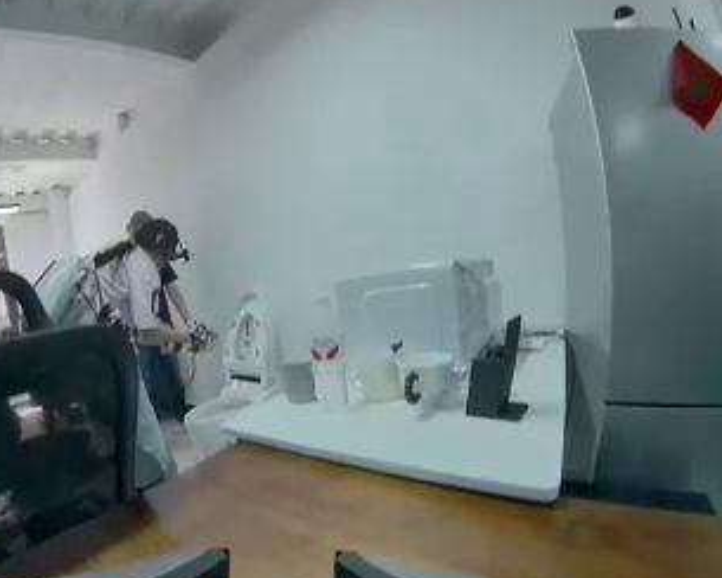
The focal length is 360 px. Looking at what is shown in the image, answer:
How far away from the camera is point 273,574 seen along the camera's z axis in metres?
0.257

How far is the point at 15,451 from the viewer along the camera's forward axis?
276mm

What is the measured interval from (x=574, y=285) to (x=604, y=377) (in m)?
0.406

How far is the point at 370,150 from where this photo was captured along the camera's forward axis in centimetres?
158.2

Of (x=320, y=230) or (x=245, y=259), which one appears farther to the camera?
(x=245, y=259)

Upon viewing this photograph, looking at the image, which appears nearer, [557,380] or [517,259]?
[557,380]

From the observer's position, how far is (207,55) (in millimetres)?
2057

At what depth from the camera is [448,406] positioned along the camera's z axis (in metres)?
0.607

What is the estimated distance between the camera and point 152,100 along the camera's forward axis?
2414mm

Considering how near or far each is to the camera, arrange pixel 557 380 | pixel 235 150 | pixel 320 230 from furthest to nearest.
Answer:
pixel 235 150 > pixel 320 230 > pixel 557 380

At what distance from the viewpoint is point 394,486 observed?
407mm

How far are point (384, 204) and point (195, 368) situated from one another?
1.864 meters

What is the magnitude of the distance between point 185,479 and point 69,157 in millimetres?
3776

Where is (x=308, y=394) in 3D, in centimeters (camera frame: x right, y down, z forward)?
(-10.3, 21.3, 70.6)

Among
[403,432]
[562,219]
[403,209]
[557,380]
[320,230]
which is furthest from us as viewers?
[320,230]

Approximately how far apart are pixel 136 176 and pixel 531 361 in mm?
3051

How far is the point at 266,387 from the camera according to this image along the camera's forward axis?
179.4 centimetres

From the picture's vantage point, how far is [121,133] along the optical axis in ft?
8.896

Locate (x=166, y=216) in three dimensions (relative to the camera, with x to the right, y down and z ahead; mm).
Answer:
(-1379, -588, 2423)

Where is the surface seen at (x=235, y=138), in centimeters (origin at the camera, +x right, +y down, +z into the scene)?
(-67.9, -89.1, 199.1)

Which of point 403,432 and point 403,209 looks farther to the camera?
point 403,209

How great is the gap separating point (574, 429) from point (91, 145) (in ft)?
13.859

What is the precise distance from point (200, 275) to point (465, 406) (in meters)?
2.116
